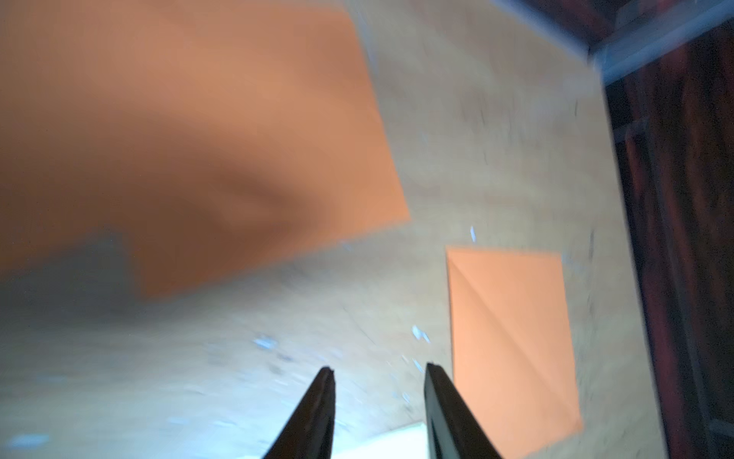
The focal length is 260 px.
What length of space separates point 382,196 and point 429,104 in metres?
0.114

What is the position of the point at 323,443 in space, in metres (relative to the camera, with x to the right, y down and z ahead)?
(-0.018, 0.066, 0.086)

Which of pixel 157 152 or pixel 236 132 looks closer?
pixel 157 152

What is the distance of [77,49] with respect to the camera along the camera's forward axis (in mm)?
147

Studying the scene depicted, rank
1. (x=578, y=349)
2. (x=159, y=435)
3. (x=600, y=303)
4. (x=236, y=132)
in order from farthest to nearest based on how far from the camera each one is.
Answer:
(x=600, y=303), (x=578, y=349), (x=236, y=132), (x=159, y=435)

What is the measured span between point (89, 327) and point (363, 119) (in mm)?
217

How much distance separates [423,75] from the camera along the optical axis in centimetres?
26.7

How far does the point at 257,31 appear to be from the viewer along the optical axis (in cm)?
19.5

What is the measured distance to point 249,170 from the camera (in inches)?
7.03

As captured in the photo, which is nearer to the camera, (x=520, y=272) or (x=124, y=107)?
(x=124, y=107)

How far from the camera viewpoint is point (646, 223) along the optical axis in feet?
1.456

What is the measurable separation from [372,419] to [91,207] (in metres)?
0.216

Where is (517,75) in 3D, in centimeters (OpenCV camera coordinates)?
(19.2, -19.9, 34.9)

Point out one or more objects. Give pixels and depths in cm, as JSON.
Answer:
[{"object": "creased orange paper", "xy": [512, 337], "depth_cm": 27.3}]

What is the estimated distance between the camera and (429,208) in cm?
24.6

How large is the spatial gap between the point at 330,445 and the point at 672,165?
0.619 meters

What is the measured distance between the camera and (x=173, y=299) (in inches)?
5.89

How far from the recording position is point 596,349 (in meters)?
0.344
